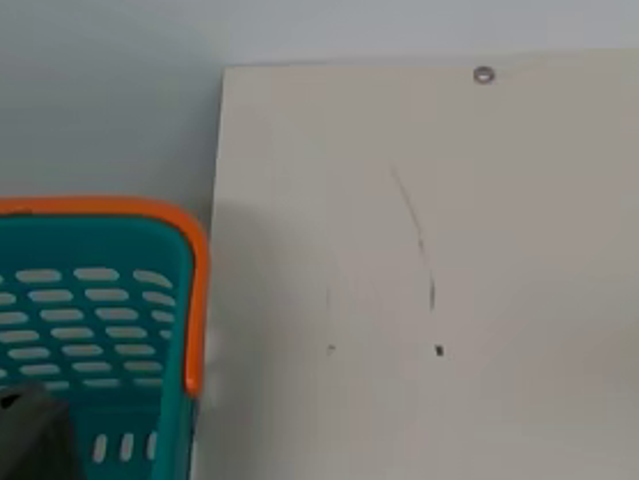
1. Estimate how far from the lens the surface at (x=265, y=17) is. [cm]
It's 60.2 cm away.
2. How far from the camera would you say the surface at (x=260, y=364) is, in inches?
Around 19.4 in.
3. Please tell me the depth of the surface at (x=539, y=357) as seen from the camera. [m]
I'd estimate 0.471 m.
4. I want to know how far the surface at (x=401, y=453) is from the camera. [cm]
About 44.9 cm.
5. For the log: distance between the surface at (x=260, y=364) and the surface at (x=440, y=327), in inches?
Roughly 3.9 in.
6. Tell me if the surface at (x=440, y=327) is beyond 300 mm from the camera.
yes
